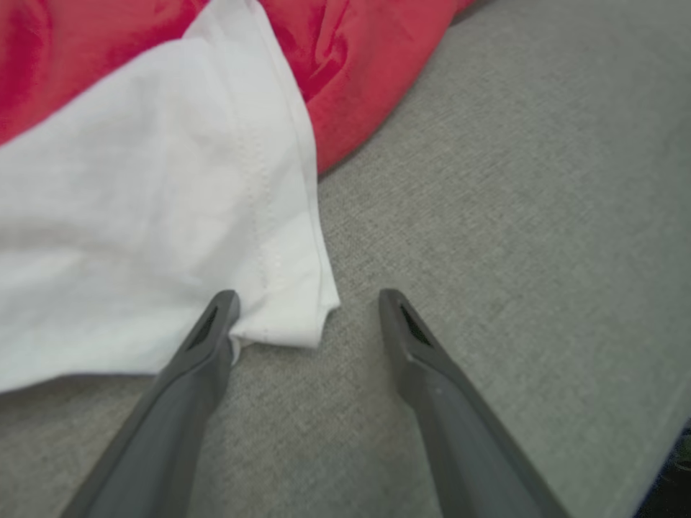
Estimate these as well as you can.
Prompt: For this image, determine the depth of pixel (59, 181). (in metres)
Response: around 0.083m

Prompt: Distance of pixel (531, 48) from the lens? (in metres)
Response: around 0.191m

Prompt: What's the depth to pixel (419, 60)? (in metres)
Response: around 0.137m

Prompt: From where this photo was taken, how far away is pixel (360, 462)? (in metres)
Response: around 0.081m

